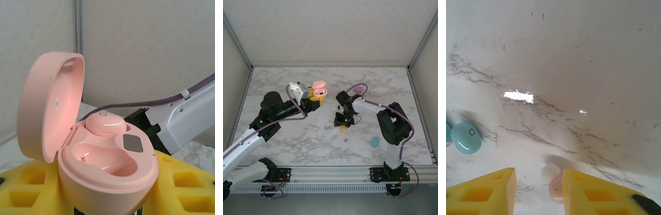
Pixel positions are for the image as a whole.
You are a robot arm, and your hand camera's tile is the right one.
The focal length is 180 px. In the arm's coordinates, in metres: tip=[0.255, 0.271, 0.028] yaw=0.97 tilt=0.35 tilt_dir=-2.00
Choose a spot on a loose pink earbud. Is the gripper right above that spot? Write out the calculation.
Loose pink earbud: pixel (554, 186)
Going straight down, the gripper lands at: (548, 155)
Gap right in the picture ≈ 0.006 m
Gap up in the picture ≈ -0.014 m
Picture right, in the arm's axes = (cos(yaw), sin(yaw)) = (cos(0.97), sin(0.97)) = (0.565, 0.825)
Picture up, in the arm's axes = (-sin(yaw), cos(yaw)) = (-0.825, 0.565)
Move = gap right · picture right + gap up · picture up = 0.006 · (0.565, 0.825) + (-0.014) · (-0.825, 0.565) = (0.015, -0.003) m
New position = tip + move = (0.255, 0.271) + (0.015, -0.003) = (0.270, 0.268) m
Distance to move = √(0.015² + (-0.003)²) = 0.015 m
Lined up (within 0.02 m)? 0.015 < 0.02, so yes
